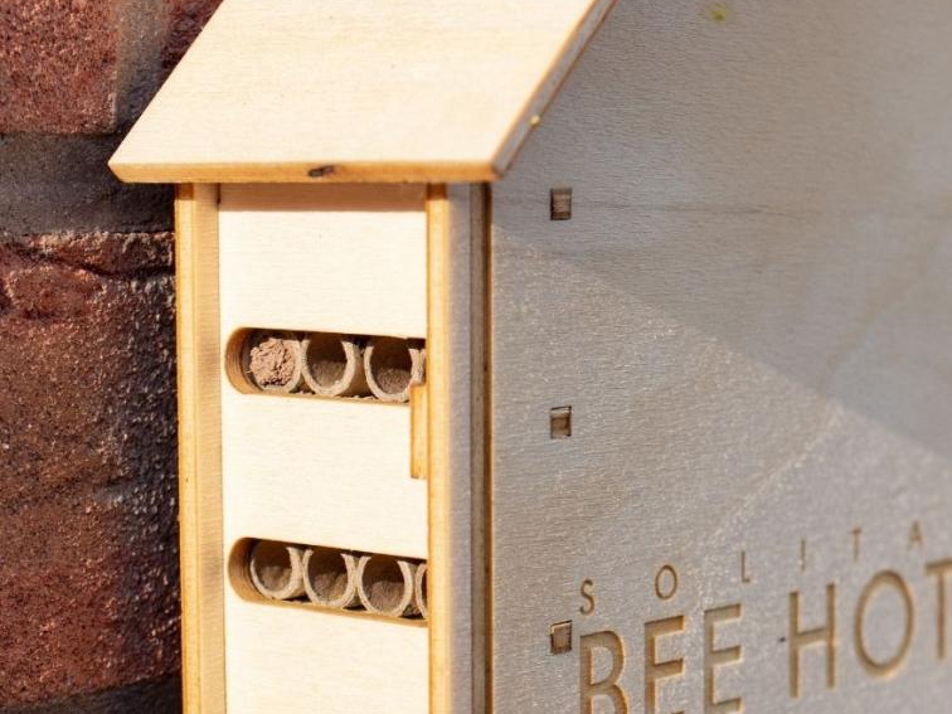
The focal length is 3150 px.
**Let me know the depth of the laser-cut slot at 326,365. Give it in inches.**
23.4 in.

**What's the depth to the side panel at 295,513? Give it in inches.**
23.1 in.

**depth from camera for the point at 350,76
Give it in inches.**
22.1 in.

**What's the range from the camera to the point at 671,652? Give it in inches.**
24.1 in.

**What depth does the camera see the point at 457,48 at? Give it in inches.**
21.8 in.

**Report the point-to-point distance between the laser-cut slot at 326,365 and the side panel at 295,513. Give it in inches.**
1.1 in.

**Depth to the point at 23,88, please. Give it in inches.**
23.4 in.

